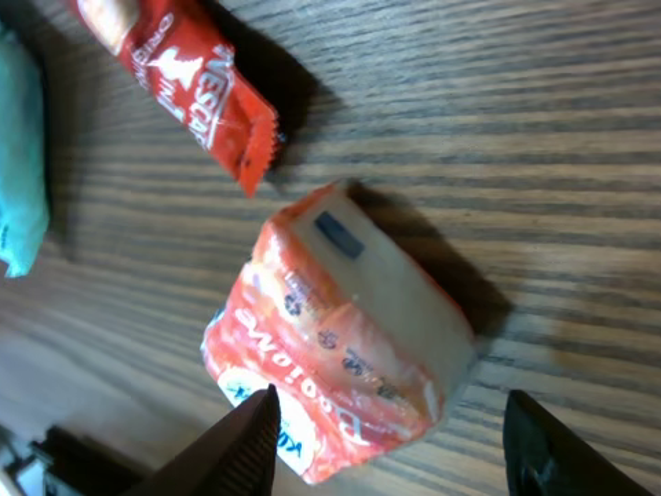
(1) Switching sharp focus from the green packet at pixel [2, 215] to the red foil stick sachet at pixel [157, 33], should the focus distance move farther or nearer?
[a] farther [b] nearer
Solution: b
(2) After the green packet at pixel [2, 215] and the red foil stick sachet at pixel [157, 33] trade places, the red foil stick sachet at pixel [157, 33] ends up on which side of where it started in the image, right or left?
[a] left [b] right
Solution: a
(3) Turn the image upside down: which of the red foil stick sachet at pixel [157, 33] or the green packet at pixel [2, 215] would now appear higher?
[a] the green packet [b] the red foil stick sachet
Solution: a
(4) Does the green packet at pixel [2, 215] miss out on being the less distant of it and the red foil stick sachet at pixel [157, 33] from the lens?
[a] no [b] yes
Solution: b
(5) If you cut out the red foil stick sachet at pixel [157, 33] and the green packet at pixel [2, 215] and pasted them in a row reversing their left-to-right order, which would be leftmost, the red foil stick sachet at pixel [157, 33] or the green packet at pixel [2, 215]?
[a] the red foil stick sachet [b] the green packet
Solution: a
